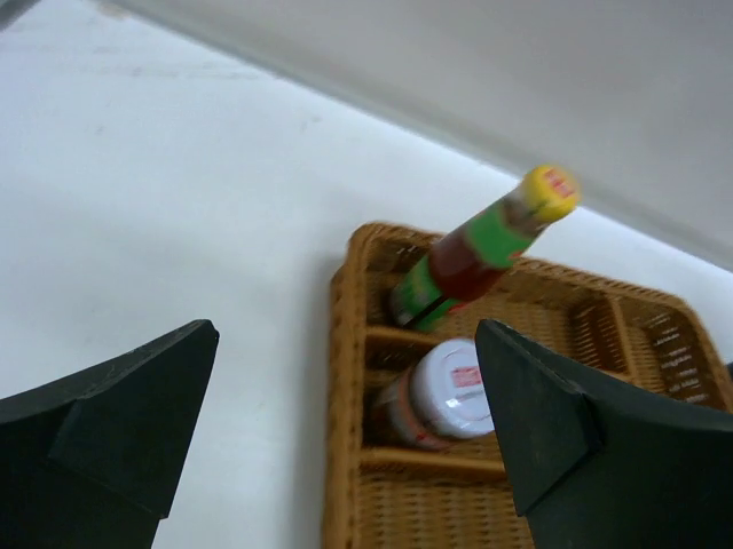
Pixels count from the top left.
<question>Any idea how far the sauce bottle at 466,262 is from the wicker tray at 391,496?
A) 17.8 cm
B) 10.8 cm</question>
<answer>A) 17.8 cm</answer>
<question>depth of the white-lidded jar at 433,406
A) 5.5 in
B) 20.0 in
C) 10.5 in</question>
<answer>C) 10.5 in</answer>
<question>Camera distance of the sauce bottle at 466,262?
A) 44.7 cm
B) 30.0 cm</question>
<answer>B) 30.0 cm</answer>
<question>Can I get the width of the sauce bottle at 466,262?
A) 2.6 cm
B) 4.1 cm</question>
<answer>B) 4.1 cm</answer>
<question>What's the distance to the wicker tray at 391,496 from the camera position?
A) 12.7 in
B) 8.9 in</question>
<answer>A) 12.7 in</answer>
